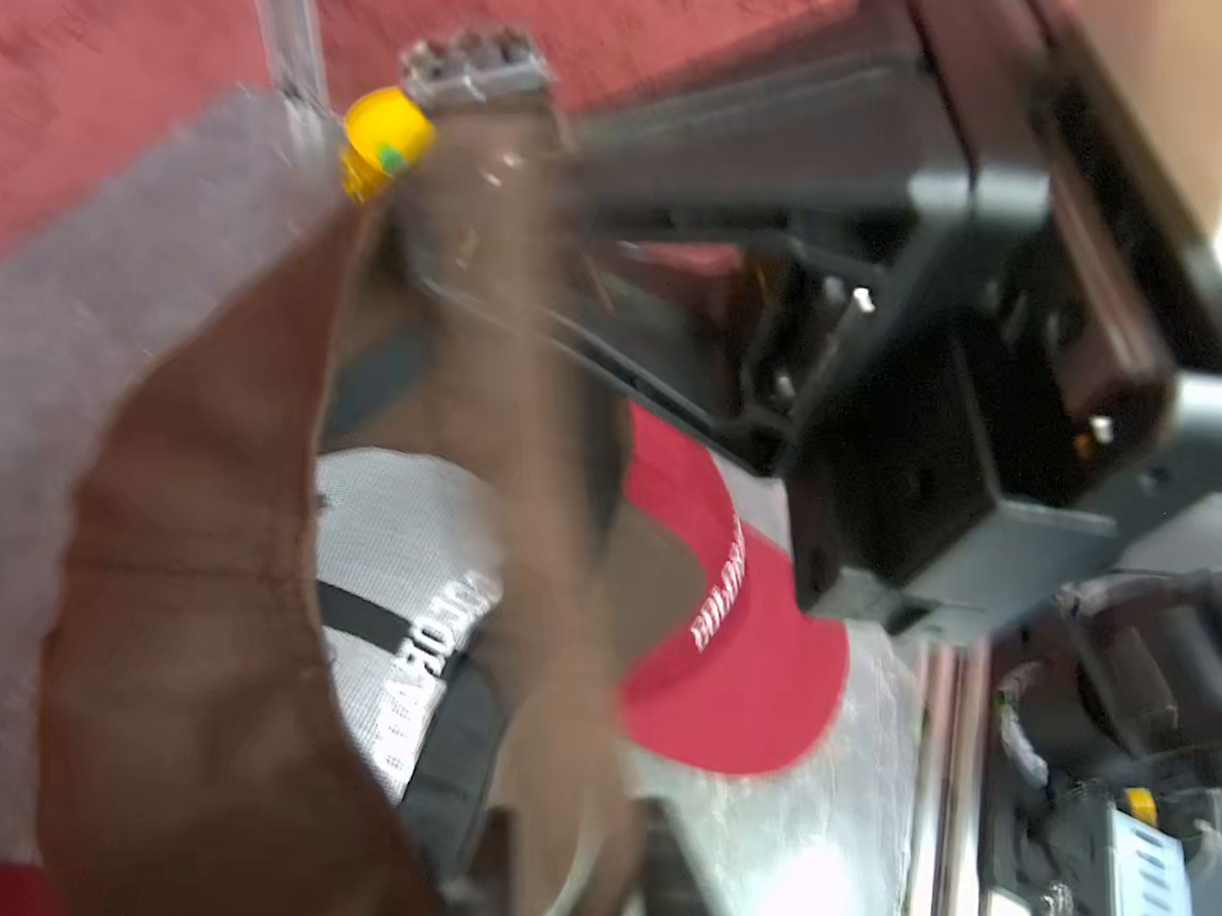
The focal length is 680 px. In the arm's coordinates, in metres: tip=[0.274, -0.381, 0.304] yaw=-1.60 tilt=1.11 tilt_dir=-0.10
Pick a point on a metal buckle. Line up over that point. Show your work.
Metal buckle: pixel (474, 63)
Going straight down, the gripper lands at: (576, 835)
Gap right in the picture: about -0.022 m
Gap up in the picture: about 0.079 m
Picture right, in the arm's axes = (cos(yaw), sin(yaw)) = (cos(-1.60), sin(-1.60)) = (-0.029, -1.000)
Picture up, in the arm's axes = (-sin(yaw), cos(yaw)) = (1.000, -0.029)
Move = gap right * picture right + gap up * picture up = -0.022 * (-0.029, -1.000) + 0.079 * (1.000, -0.029) = (0.080, 0.020) m
Goal = tip + move = (0.274, -0.381) + (0.080, 0.020) = (0.354, -0.361) m
Length of the move = sqrt(0.080^2 + 0.020^2) = 0.082 m
Lined up before the move (within 0.02 m)? 0.082 >= 0.02, so no
